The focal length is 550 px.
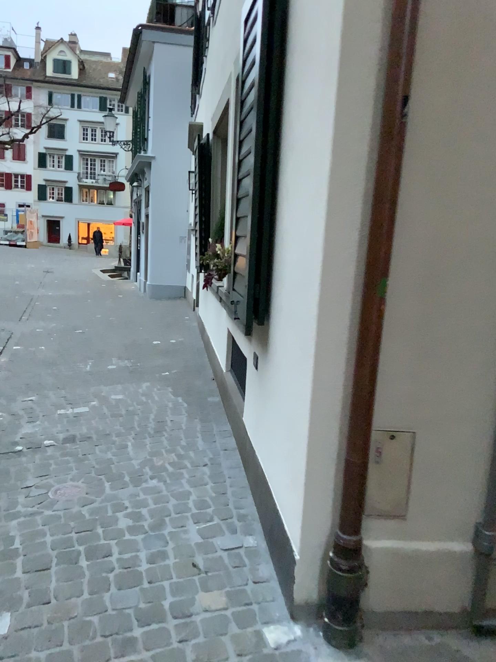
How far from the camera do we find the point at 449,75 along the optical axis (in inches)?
60.4

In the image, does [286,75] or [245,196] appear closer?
[286,75]

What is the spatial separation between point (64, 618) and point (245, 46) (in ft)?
7.50

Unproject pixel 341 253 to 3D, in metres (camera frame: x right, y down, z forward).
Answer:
(0.28, -0.21, 1.62)

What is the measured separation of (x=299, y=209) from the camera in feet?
6.59

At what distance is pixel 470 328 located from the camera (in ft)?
5.50

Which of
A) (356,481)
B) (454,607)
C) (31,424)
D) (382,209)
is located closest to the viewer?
(382,209)

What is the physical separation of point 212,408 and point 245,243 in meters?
1.82

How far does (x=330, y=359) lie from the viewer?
169cm

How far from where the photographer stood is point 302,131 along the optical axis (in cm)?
202

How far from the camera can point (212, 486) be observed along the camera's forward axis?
110 inches

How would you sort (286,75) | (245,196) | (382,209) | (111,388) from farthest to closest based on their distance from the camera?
(111,388) → (245,196) → (286,75) → (382,209)

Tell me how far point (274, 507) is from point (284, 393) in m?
0.45

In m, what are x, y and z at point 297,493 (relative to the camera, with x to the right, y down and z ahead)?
(0.17, 0.59, 1.90)

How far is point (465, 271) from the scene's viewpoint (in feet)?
5.38

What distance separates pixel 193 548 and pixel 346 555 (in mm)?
789

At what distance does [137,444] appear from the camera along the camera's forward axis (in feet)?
10.8

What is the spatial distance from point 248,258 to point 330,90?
37.7 inches

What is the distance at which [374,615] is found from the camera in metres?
1.80

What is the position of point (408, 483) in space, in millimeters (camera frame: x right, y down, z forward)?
(516, 511, 1750)

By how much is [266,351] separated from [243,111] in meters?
1.06

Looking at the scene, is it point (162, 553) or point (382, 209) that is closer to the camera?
point (382, 209)

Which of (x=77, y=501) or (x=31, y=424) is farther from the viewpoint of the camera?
(x=31, y=424)
